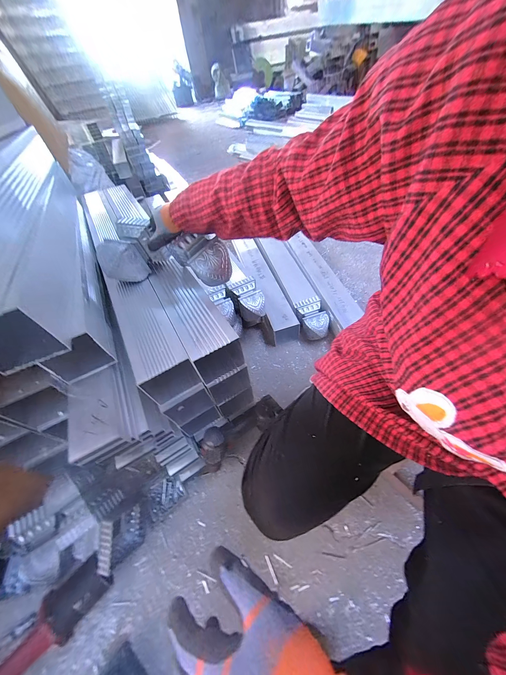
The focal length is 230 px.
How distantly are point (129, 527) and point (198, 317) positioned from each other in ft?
1.829

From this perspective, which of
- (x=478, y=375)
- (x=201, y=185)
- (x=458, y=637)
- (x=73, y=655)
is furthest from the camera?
(x=73, y=655)

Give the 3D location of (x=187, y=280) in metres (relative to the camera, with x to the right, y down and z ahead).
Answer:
(-0.167, -0.145, 0.577)

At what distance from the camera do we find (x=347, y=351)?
39.5 cm

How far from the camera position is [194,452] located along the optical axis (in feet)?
1.956

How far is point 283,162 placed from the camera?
29.6cm

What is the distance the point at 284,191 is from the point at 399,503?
74.0 centimetres

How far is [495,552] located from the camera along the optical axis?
23.2 centimetres

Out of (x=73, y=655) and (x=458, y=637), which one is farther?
(x=73, y=655)

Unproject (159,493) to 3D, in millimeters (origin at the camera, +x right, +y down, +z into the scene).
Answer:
(-257, 430, 623)

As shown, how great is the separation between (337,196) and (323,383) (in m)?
0.275

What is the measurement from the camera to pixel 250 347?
910 mm

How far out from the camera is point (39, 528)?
20.87 inches

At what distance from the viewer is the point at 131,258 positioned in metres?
0.544

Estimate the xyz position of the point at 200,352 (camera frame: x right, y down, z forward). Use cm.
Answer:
(-9.9, 2.8, 42.6)

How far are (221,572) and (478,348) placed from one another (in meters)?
0.280

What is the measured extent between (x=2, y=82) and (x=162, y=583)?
5.617ft

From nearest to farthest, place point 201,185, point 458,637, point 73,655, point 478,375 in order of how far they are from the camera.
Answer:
point 478,375, point 458,637, point 201,185, point 73,655

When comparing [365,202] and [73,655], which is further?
[73,655]

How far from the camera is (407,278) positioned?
0.193 meters

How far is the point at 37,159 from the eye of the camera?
0.715 metres

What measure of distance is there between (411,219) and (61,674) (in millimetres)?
957

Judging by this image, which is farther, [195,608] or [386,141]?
[195,608]
